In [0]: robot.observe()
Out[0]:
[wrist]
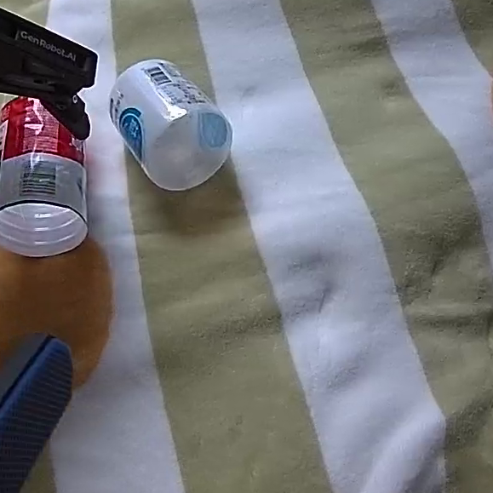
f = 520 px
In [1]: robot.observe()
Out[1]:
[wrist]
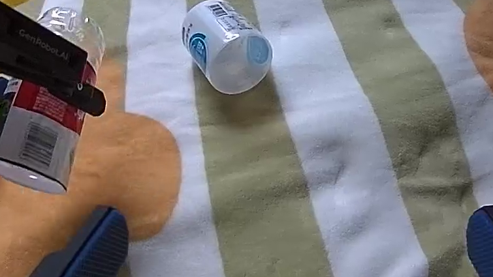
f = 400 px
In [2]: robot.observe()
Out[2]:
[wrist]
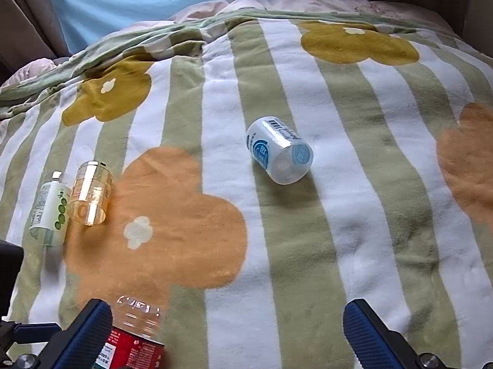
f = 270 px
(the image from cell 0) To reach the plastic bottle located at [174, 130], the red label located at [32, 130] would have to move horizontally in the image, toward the right.
